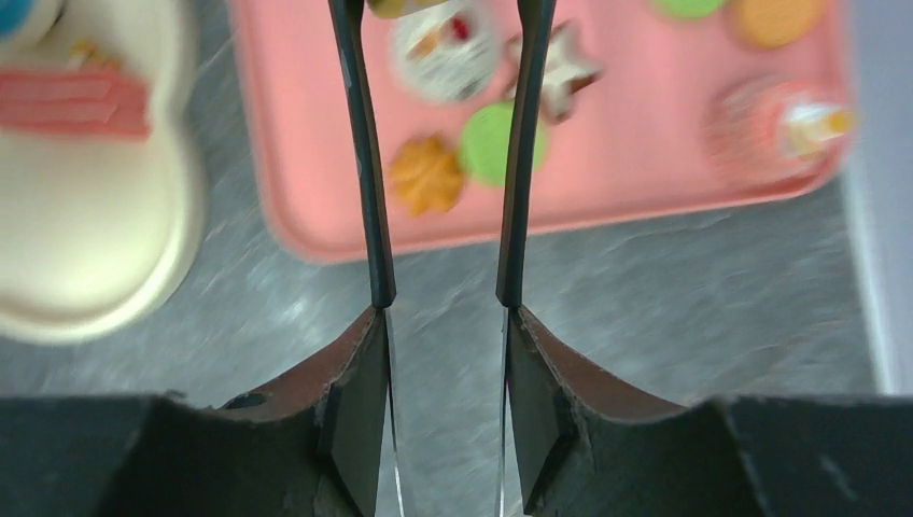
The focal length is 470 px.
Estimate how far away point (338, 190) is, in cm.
25.9
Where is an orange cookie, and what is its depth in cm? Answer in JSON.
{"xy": [774, 22], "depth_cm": 23.5}
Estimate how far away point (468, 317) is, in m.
0.265
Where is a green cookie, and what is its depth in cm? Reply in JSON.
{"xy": [486, 129], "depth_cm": 24.5}
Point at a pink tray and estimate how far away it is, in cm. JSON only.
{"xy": [629, 171], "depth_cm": 25.1}
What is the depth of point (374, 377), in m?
0.103
